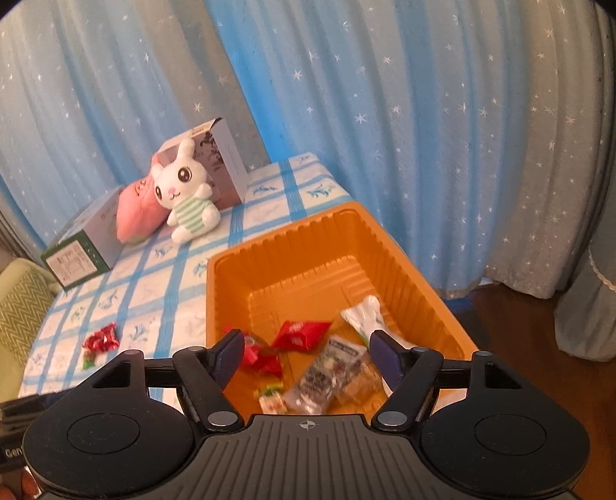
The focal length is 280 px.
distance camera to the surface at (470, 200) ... 85 centimeters.
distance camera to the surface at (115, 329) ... 42 centimeters.
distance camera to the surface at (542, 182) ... 75 centimeters.
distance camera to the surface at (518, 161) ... 75 centimeters.
